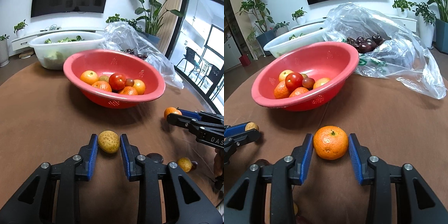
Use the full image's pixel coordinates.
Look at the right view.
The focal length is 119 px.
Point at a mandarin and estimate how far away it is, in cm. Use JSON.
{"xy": [330, 142], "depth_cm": 11.0}
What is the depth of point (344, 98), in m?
0.19
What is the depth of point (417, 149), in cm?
11.0
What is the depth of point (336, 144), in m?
0.11
